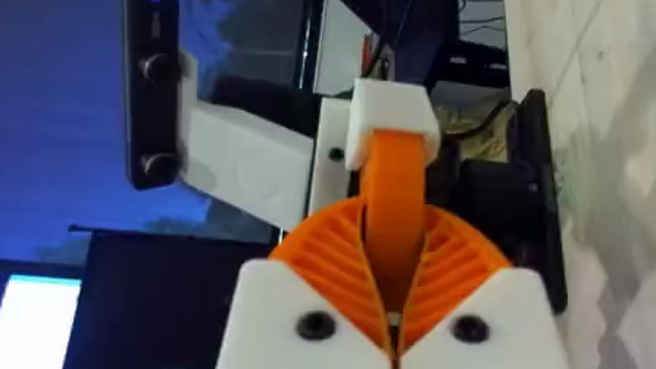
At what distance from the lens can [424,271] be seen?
0.537 ft

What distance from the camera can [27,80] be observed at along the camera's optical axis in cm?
247.1

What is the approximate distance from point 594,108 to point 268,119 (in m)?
0.232

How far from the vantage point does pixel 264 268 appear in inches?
6.34

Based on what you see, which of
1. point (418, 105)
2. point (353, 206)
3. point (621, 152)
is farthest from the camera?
point (621, 152)

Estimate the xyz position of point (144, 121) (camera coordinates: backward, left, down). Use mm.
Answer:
(-321, 105, -37)

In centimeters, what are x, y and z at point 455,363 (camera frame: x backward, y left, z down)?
(-12.6, -3.0, 4.3)

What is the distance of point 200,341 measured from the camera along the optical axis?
1966 mm

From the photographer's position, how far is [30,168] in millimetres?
2406

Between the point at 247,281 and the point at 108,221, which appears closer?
the point at 247,281

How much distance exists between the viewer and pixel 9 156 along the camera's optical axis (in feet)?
7.910

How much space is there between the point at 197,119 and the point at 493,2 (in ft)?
6.767

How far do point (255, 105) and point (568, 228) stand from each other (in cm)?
24.8

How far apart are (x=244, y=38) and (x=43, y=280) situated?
1.303 meters

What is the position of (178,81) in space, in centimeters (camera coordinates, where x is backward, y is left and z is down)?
(-31.6, 8.4, -5.9)

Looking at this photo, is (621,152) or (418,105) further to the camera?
(621,152)

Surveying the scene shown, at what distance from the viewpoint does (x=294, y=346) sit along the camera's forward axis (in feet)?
0.443

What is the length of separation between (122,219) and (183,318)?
24.36 inches

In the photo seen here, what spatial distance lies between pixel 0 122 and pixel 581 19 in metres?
2.577

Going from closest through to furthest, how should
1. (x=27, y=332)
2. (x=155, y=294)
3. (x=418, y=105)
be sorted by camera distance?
1. (x=418, y=105)
2. (x=155, y=294)
3. (x=27, y=332)

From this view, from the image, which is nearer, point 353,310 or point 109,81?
point 353,310

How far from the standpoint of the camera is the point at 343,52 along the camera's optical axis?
7.440 feet

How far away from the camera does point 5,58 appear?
248.2cm
